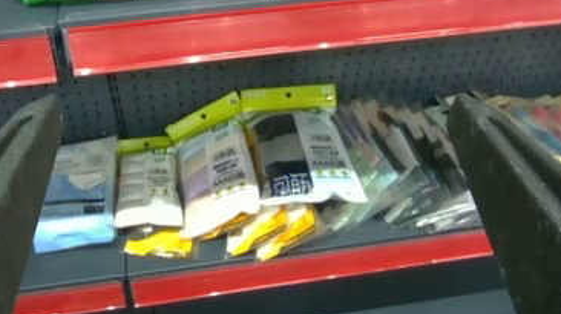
(1) Find the true width of the white pack at [149, 206].
Solution: My estimate is 8.7 centimetres.
(2) How far is the white pack at [149, 206] from me, looking through this camera?
Solution: Close to 74.1 centimetres.
